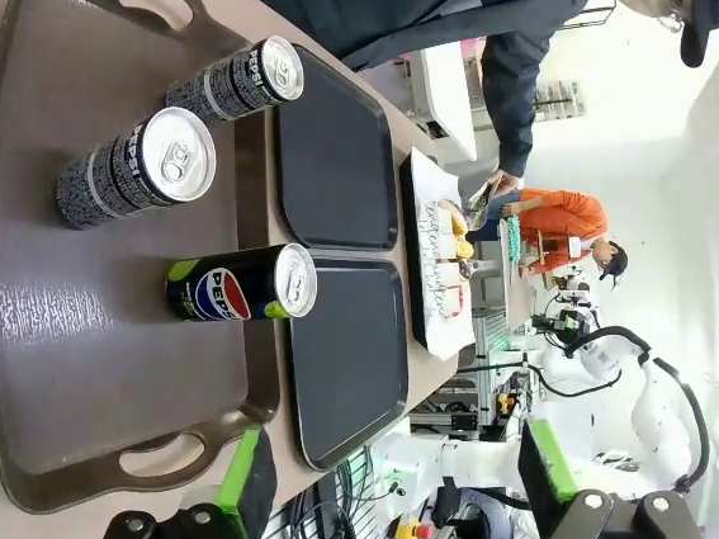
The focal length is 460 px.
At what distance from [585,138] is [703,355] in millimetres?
2740

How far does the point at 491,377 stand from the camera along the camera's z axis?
253.6cm

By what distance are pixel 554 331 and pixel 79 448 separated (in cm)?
111.1

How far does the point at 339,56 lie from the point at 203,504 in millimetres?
736

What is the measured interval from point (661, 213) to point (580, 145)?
1.221 m

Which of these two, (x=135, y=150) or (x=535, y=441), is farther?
(x=135, y=150)

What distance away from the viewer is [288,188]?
1.718 ft

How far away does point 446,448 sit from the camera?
1.010 metres

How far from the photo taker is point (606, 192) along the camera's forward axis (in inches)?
181.76

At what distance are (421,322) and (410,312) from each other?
30mm

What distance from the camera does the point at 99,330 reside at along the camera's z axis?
0.951ft

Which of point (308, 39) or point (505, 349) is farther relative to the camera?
point (505, 349)

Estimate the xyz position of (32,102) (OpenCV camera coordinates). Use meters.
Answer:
(-0.223, -0.118, 0.241)

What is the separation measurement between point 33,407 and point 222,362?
191 mm

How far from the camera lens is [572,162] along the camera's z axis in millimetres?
4803

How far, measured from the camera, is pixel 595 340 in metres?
1.094

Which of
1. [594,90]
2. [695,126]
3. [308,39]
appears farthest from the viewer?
[594,90]

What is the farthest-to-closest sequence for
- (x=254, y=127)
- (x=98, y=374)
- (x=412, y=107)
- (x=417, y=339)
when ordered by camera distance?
(x=412, y=107)
(x=417, y=339)
(x=254, y=127)
(x=98, y=374)

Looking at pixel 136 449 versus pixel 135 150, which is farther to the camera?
pixel 136 449

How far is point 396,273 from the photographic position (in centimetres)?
79.9

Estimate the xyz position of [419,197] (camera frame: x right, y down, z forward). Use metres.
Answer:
(0.110, -0.136, 0.843)

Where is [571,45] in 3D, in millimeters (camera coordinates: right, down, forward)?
(2461, -2728, 4612)

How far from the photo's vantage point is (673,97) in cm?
398.4
